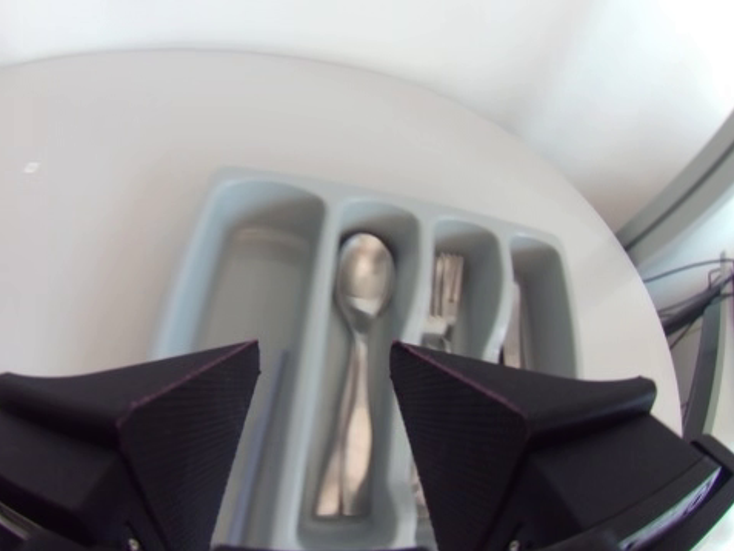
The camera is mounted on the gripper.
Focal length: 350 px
The estimated depth of the spoon near (359, 353) from the camera is 9 inches.
The spot at (530, 196) sits 15 inches from the camera.
The z-distance from the camera to the spot at (536, 299) is 11 inches.
The distance from the camera to the spot at (394, 185) is 13 inches.
The distance from the camera to the spot at (542, 146) is 21 inches.
The range from the camera to the spot at (97, 30) is 13 inches.
The 3D distance between the spot at (97, 30) and the spoon near (359, 353) comes to 24 inches.
From the camera, the spot at (422, 291) is more distant than the spot at (122, 482) by 7 inches.
